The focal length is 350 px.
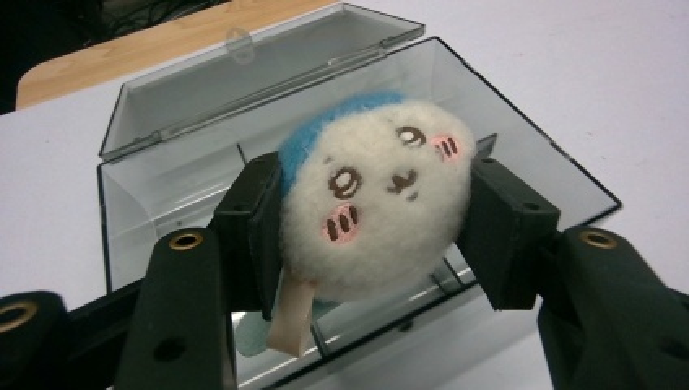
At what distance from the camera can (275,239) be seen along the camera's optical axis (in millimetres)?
79

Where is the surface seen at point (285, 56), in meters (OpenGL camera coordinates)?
(-0.046, 0.107, -0.270)

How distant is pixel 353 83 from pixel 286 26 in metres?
0.141

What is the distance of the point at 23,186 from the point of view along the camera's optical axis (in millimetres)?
222

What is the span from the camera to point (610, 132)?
20.1 centimetres

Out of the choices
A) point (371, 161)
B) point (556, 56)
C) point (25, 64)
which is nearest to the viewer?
point (371, 161)

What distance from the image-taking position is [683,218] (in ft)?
0.553

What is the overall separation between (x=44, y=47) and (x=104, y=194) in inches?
53.51

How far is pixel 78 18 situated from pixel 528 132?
205.8 centimetres

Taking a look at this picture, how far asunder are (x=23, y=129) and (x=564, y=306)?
1.109 feet

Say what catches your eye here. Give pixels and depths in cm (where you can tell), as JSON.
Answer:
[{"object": "clear grey plastic box", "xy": [522, 132]}, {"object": "round white plush toy", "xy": [382, 195], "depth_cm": 7.6}]

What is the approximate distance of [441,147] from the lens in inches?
3.32

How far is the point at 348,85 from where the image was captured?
0.190 metres

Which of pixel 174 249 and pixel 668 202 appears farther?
pixel 668 202

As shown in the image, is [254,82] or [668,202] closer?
[668,202]

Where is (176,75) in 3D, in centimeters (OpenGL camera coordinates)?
(-12.9, 9.2, -26.9)

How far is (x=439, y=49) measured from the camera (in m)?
0.190

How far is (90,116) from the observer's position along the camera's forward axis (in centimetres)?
25.4
